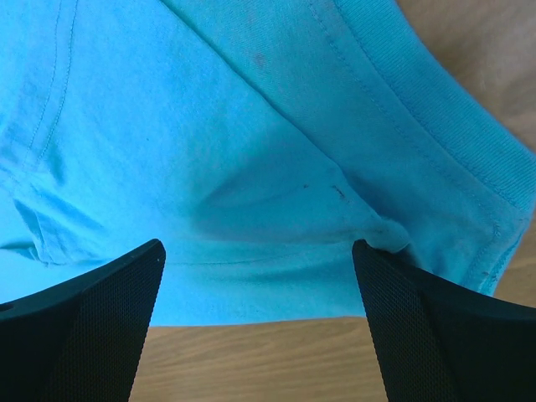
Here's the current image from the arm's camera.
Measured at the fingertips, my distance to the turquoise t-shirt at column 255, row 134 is five centimetres.
